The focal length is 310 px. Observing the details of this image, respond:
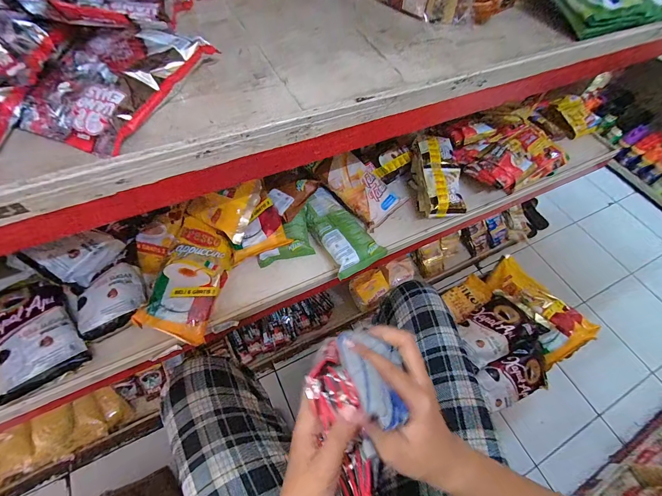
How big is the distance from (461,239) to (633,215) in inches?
36.32

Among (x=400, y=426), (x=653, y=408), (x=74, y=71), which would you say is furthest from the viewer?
(x=653, y=408)

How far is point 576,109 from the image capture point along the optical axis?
928mm

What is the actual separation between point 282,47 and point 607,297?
1594 millimetres

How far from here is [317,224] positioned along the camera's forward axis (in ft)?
2.198

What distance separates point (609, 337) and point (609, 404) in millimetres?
233

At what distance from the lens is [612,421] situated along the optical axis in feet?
3.272

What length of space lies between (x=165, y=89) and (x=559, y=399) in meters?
1.369

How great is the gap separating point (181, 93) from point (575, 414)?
139.4 cm

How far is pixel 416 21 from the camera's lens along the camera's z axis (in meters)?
0.454

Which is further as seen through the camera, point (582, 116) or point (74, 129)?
point (582, 116)

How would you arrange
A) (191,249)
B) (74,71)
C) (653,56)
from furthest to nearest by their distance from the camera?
1. (653,56)
2. (191,249)
3. (74,71)

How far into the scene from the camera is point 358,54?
391 millimetres

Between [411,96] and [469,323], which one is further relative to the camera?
[469,323]

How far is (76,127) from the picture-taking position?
0.276 m

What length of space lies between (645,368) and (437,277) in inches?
30.42

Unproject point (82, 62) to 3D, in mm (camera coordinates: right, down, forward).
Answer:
(-252, -189, 312)

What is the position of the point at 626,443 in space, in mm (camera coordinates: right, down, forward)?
(924, 614, 962)

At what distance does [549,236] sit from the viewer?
1.428 meters

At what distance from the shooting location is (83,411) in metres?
0.811

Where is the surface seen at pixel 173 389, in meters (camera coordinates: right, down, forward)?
(-0.237, 0.214, 0.464)

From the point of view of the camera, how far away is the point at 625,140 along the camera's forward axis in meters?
1.493
